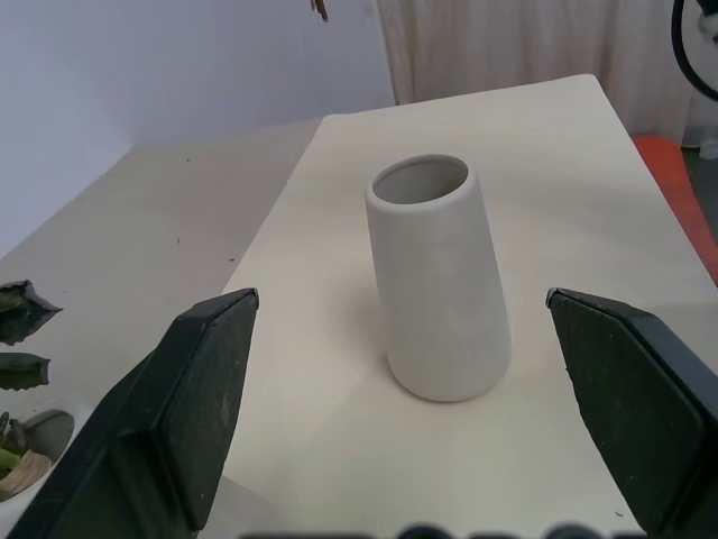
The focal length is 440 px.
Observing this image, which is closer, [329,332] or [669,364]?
[669,364]

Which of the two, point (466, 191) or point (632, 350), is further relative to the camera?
point (466, 191)

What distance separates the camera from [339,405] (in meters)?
0.297

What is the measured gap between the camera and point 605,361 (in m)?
0.081

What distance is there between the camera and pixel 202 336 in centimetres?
7.2

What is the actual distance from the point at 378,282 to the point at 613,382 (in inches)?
6.60

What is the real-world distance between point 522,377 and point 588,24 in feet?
4.366

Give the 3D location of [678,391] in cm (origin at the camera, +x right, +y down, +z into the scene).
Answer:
(4.6, 1.7, 6.3)

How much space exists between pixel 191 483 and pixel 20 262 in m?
0.664

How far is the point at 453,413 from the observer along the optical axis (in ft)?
0.893

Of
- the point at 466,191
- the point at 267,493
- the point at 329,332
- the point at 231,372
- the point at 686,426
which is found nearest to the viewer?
the point at 686,426

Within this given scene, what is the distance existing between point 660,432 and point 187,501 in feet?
0.234

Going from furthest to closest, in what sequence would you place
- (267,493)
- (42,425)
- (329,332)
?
(329,332) → (267,493) → (42,425)

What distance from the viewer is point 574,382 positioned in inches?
3.69

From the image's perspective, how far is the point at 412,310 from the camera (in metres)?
0.234

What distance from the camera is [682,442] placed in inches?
2.44

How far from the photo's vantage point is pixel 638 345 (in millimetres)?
72

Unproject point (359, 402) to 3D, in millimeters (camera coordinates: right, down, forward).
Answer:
(0, 87, 295)

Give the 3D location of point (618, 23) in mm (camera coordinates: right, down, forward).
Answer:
(714, -689, 1203)

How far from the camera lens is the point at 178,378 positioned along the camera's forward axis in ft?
0.210

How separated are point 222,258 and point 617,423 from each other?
0.431m

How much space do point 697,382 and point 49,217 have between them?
0.815 metres

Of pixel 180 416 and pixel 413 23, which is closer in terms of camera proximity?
pixel 180 416
